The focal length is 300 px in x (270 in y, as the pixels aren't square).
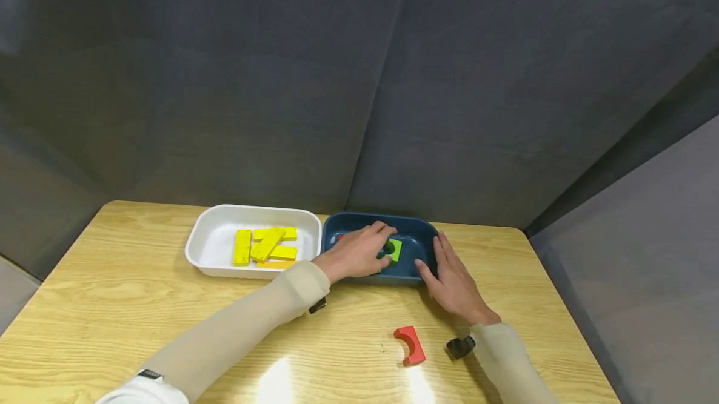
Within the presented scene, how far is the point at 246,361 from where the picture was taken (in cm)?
45.2

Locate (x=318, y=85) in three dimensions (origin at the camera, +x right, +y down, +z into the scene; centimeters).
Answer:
(-5.9, -18.7, 42.8)

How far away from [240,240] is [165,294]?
0.168 meters

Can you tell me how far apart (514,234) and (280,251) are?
56.3cm

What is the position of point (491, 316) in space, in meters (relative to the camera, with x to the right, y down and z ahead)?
(0.204, 0.199, 0.473)

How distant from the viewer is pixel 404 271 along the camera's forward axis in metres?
0.627

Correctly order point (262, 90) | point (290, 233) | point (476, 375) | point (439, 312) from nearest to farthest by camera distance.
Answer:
point (262, 90), point (476, 375), point (439, 312), point (290, 233)

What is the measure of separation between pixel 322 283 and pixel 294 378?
0.605 feet

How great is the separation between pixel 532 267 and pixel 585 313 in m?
0.127

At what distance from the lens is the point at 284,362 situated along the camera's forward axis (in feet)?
1.511

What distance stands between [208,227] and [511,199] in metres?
0.648

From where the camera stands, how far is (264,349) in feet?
1.550

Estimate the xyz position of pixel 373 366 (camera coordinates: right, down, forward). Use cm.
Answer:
(2.3, 30.0, 48.4)

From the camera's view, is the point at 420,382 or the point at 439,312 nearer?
the point at 420,382

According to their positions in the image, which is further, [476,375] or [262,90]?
[476,375]

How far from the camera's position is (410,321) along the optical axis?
0.545 metres

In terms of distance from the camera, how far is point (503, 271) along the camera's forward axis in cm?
66.5

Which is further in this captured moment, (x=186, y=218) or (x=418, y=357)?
(x=186, y=218)

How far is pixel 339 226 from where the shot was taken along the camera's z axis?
63.5 centimetres

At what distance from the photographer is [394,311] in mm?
553

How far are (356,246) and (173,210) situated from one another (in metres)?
0.464

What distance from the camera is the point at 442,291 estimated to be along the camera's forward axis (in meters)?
0.503

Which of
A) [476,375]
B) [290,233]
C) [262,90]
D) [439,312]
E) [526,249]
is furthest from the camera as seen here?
[526,249]
